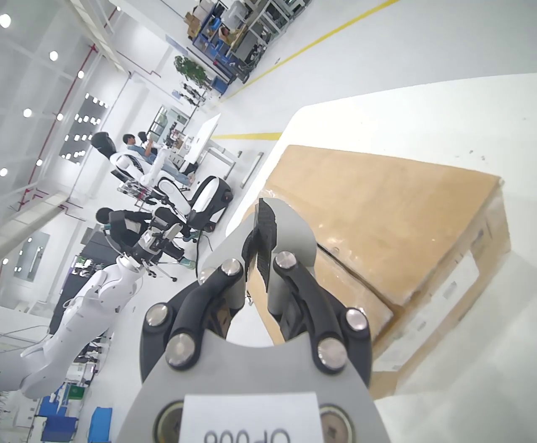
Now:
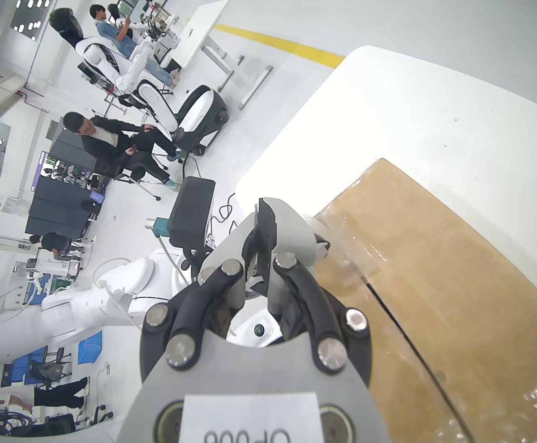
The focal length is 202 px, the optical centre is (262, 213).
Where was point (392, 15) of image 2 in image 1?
[343, 94]
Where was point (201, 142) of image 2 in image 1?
[211, 219]
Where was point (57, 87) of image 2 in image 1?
[95, 198]
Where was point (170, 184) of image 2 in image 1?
[184, 262]
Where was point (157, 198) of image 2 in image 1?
[174, 279]
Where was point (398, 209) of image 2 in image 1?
[296, 162]
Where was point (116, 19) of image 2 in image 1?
[143, 142]
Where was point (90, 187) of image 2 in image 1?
hidden
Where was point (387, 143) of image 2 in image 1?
hidden
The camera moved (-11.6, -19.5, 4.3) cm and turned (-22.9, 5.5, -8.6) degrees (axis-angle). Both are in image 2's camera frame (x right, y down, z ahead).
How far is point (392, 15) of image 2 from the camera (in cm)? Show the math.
Same point in image 1: (343, 94)
Lens distortion: too large to triangulate
Depth by eye ≈ 117.8 cm
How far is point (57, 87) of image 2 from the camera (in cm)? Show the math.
Same point in image 1: (95, 198)
Lens distortion: too large to triangulate
Depth by eye ≈ 486.7 cm
